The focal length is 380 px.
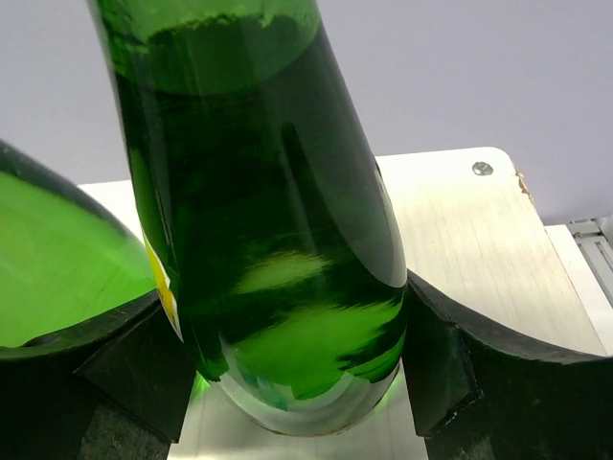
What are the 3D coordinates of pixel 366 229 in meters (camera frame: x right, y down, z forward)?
(0.011, 0.000, 0.081)

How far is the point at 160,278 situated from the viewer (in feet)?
0.258

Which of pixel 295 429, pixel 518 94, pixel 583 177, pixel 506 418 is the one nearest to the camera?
pixel 506 418

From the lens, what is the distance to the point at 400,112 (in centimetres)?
44.2

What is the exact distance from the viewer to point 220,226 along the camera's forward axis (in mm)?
67

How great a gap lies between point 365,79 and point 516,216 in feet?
0.836

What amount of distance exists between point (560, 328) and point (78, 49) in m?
0.453

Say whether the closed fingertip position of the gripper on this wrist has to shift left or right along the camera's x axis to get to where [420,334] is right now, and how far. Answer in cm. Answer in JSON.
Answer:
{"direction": "right", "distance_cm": 3.5}

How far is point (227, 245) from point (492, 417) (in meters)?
0.055

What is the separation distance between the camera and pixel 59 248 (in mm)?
102

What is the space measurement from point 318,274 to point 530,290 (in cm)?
15.0

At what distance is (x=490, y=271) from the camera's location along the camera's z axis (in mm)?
191

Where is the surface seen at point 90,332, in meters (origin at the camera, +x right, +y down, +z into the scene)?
(-0.049, 0.023, 0.081)

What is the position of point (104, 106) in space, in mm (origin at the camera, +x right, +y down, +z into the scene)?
(-236, -136, 420)

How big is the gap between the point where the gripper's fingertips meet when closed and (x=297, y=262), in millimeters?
76

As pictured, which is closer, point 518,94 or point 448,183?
point 448,183

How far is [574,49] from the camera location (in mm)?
385

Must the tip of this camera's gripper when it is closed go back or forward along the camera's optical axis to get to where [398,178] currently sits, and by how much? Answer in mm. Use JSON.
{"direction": "forward", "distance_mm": 88}

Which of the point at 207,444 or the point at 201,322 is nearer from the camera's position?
the point at 201,322

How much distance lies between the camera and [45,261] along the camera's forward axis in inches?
3.91

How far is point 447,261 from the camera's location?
198 millimetres

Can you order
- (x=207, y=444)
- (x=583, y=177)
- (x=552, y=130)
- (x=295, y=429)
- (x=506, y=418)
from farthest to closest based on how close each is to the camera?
(x=583, y=177)
(x=552, y=130)
(x=207, y=444)
(x=295, y=429)
(x=506, y=418)

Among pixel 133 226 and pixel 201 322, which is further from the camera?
pixel 133 226

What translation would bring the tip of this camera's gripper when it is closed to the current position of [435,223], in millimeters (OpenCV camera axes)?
(74, -21, 64)

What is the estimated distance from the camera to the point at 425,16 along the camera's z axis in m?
0.354

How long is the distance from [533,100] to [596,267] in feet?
0.969

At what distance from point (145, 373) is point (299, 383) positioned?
3.8cm
